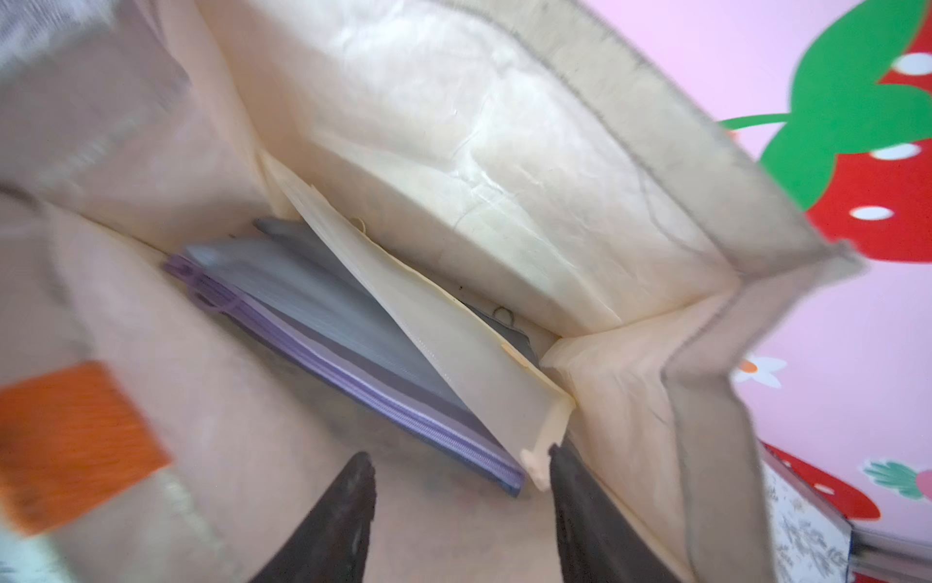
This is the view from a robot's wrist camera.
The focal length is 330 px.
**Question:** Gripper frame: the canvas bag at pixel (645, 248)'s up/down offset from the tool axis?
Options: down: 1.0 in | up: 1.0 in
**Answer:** up: 1.0 in

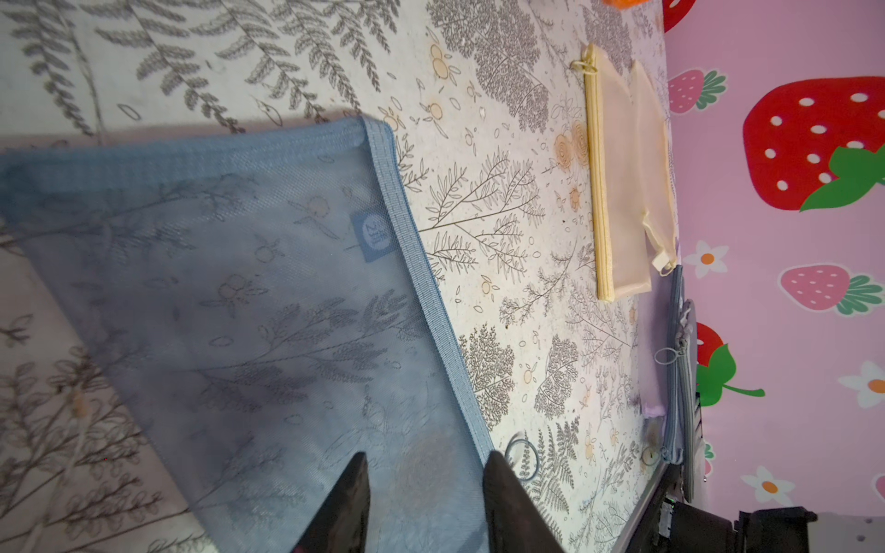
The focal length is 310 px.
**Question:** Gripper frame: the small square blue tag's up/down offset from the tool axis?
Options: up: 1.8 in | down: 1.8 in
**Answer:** up: 1.8 in

